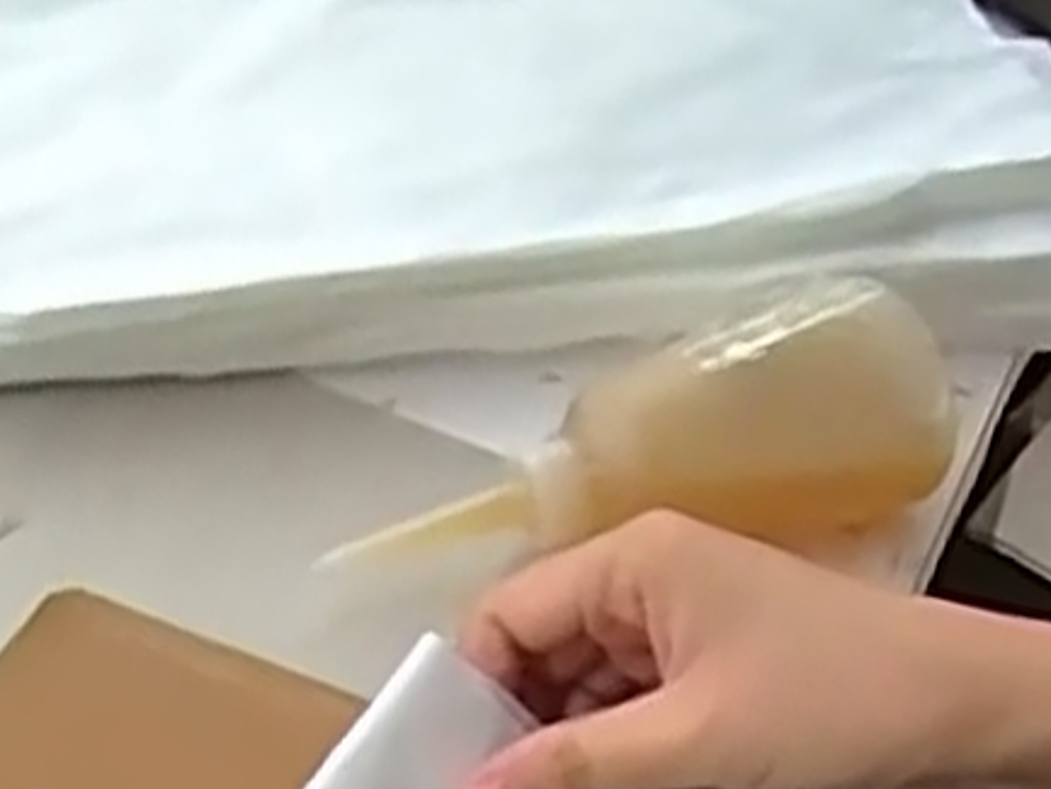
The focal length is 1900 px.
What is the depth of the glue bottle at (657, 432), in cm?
51.4
